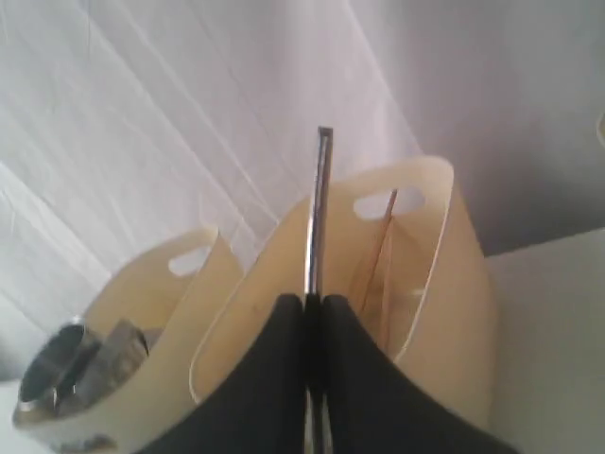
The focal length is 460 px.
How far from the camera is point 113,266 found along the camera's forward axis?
0.775m

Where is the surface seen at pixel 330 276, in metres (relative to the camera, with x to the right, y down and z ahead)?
(0.030, 0.070, 0.480)

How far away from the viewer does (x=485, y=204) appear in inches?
20.55

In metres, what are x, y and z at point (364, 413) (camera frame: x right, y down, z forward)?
(0.009, 0.030, 0.070)

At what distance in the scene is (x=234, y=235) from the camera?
0.668 meters

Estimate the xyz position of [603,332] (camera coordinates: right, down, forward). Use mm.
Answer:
(237, 97, 369)

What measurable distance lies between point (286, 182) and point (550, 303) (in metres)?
0.317

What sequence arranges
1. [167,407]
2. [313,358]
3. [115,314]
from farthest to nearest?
[115,314], [167,407], [313,358]

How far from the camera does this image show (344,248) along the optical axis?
0.488 metres

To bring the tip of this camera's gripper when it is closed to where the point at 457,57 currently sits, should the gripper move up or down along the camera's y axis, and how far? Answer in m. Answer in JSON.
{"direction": "up", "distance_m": 0.176}

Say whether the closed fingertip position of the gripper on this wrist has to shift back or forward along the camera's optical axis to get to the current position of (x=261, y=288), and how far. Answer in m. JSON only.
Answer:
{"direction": "forward", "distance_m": 0.270}

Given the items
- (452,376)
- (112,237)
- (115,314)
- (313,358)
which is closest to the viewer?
(313,358)

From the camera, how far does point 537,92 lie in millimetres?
442

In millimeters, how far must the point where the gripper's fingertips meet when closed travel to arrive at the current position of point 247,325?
260

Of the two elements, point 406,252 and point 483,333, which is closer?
point 483,333

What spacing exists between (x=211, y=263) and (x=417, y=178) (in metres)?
0.234

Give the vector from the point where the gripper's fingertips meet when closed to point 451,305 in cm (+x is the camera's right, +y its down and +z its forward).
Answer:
(10.6, 3.6, 20.9)

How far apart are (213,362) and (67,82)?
1.468 ft

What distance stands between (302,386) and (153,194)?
2.015 ft

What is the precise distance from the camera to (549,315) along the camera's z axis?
404 mm

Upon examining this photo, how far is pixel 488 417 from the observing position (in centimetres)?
35.8

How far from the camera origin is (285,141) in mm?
556

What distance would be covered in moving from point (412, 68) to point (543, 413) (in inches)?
12.57

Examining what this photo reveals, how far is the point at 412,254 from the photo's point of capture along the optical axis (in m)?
0.480

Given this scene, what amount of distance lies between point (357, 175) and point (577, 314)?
0.220 metres

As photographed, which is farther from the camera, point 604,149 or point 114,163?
point 114,163
